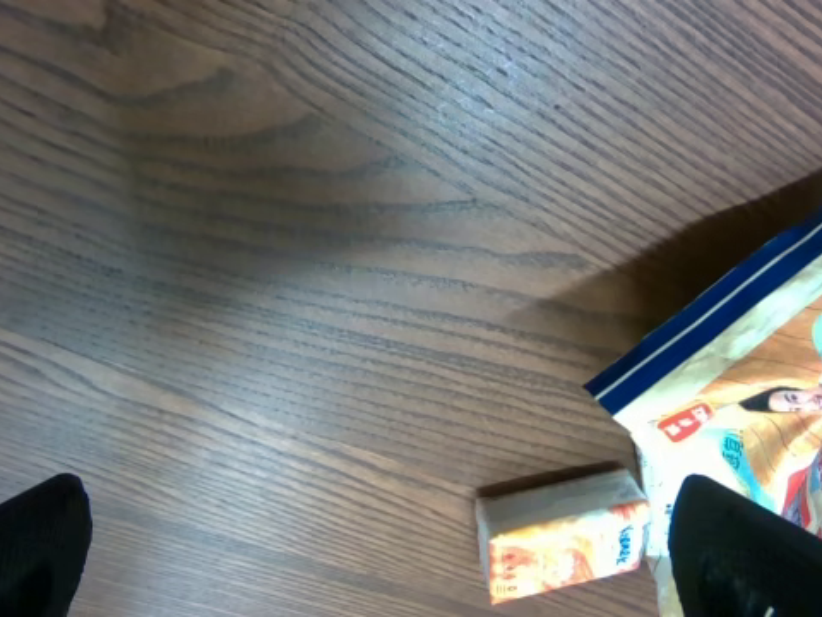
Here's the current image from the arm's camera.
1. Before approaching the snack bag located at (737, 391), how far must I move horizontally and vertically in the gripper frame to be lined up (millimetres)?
Right 135mm, down 43mm
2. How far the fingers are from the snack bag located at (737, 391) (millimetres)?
Roughly 172mm
